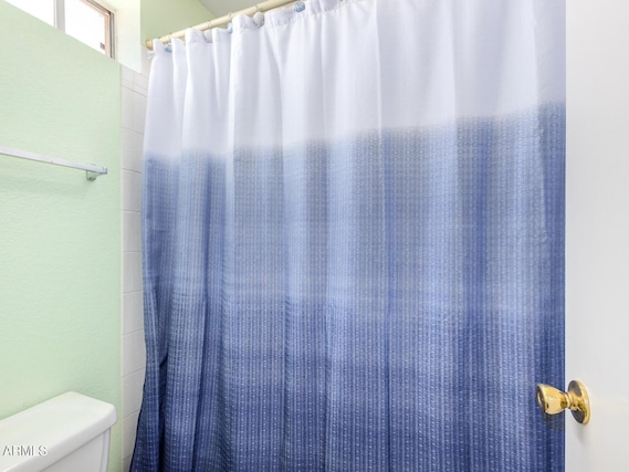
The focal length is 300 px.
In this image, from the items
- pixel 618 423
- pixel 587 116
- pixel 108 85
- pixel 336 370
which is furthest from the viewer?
pixel 108 85

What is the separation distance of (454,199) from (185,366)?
3.50ft

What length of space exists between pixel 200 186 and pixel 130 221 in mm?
328

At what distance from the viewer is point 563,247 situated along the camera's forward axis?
705mm

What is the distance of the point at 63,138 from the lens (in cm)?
95

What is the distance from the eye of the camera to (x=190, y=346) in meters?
1.10

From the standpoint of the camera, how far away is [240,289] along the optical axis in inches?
40.6

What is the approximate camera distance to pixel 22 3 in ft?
3.32

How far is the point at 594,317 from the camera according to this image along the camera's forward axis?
45cm

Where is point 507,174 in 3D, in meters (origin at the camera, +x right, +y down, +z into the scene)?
(0.50, -0.16, 0.74)

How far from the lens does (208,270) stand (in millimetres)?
1119

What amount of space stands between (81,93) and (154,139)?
240 mm

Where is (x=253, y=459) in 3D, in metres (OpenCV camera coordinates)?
(-0.20, 0.75, 1.01)

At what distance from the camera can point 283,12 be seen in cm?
99

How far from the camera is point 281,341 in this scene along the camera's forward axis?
1019mm

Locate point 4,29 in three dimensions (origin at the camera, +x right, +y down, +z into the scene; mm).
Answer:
(-822, -550, 816)

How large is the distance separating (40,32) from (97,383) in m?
1.11

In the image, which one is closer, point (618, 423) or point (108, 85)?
point (618, 423)

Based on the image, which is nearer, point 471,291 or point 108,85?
point 471,291

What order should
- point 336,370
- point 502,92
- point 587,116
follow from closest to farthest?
point 587,116
point 502,92
point 336,370

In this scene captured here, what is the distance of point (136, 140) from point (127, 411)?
1.05m

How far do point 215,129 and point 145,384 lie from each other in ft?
3.31
